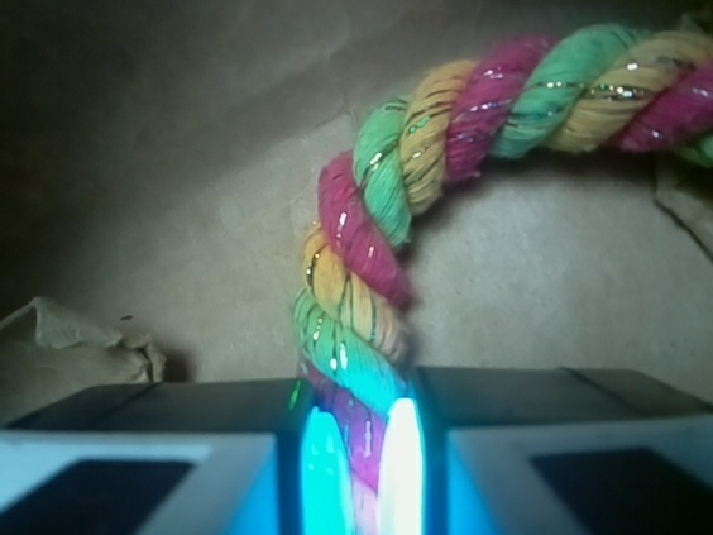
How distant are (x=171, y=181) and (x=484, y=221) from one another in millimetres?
68

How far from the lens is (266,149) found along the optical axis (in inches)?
3.50

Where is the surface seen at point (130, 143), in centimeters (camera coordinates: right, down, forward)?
(-4.9, -2.7, 8.8)

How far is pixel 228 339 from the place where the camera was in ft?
0.266

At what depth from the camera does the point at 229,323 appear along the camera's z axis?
0.082m

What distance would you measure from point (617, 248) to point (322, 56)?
0.218ft

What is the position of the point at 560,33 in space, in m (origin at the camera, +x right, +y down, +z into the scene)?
(0.040, -0.045, 0.078)

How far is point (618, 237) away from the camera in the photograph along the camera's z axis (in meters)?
0.068

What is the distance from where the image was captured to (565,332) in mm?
67

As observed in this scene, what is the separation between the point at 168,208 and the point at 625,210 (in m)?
0.091

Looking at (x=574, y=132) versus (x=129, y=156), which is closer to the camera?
(x=574, y=132)

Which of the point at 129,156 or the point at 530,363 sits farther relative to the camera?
the point at 129,156

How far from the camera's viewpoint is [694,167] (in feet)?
0.220

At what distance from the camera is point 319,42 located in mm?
83

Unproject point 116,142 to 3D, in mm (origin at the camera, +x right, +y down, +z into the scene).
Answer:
(-52, -27, 86)

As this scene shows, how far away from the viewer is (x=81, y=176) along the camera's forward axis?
0.088m

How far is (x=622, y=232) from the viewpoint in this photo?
0.224ft

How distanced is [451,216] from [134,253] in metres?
0.069

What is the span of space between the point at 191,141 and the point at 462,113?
0.059m

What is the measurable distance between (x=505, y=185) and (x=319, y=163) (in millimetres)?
36

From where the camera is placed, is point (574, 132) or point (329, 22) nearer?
point (574, 132)
